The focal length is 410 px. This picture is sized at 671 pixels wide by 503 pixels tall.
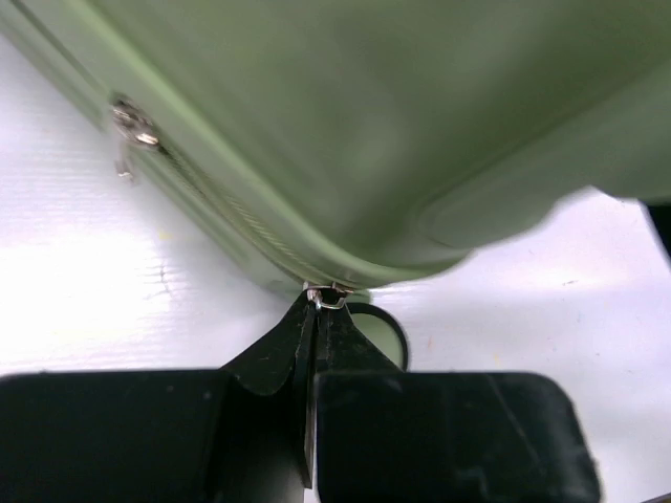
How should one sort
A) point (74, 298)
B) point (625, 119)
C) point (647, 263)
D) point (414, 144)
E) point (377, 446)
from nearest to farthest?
point (377, 446)
point (625, 119)
point (414, 144)
point (74, 298)
point (647, 263)

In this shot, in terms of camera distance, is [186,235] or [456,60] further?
[186,235]

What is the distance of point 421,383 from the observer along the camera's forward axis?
0.033m

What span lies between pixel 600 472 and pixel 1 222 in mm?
417

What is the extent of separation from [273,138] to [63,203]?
0.170 m

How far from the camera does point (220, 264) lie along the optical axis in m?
0.236

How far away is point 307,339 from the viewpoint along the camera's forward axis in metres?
0.100

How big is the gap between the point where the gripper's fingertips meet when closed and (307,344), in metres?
0.053

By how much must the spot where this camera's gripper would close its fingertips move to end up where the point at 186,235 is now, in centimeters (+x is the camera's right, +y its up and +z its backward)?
(-8.1, 2.9, -8.3)

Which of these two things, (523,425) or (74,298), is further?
(74,298)

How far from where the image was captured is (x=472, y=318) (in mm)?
290

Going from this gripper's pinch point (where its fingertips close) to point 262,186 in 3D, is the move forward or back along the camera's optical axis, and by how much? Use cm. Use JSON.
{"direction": "back", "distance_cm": 3.3}

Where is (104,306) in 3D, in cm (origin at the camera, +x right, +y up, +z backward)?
(-12.2, -2.6, -21.2)

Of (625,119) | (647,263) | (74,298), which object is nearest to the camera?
(625,119)

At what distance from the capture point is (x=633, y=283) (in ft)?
1.164

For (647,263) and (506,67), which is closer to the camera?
(506,67)

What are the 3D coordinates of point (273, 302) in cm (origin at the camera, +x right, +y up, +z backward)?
(-3.9, -2.7, -24.3)

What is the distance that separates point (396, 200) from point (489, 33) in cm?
4.2

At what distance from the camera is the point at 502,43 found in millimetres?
59

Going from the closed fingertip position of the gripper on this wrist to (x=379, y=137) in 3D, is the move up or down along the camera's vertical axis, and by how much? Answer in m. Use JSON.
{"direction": "up", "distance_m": 0.041}

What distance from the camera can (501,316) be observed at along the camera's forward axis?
299 mm

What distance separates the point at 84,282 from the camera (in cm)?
21.1

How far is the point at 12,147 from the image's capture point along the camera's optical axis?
21.1 cm

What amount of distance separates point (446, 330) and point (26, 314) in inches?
9.53

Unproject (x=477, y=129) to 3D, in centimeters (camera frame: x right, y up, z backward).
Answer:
(2.4, 2.2, -7.1)

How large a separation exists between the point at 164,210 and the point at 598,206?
350 mm

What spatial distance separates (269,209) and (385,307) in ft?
0.535
